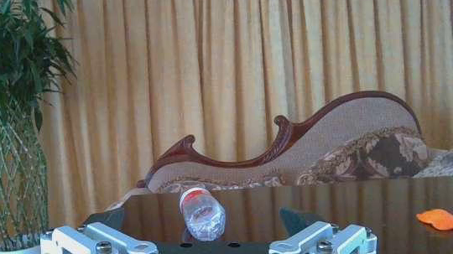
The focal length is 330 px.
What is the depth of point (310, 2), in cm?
246.4
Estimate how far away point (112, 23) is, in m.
2.541
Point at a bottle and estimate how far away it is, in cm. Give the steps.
Location: (203, 215)
Edge pixels: (184, 220), (223, 207)
Apparent span = √((223 − 184)² + (220 − 207)²) = 41 px
Physical span ≈ 6.4 cm
Distance from the camera = focal length × physical span ÷ apparent span = 330 × 6.4 ÷ 41 = 51.5 cm
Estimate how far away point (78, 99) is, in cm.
258.5
